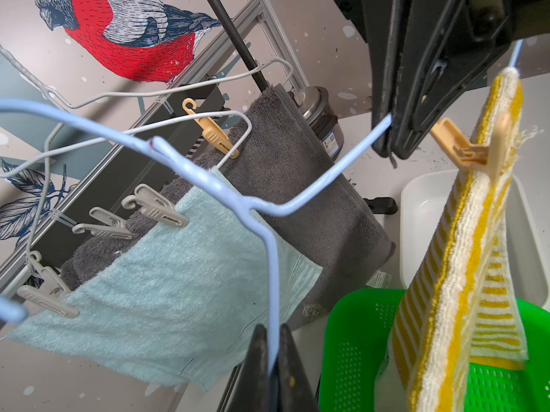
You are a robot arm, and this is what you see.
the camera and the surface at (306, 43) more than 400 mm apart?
yes
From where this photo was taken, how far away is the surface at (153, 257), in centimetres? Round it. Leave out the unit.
24
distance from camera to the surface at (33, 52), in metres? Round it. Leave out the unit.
0.39
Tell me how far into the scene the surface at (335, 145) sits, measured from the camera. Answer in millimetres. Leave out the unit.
669
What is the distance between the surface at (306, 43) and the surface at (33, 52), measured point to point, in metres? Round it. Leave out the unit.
0.67
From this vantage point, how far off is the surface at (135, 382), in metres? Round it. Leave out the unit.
0.52
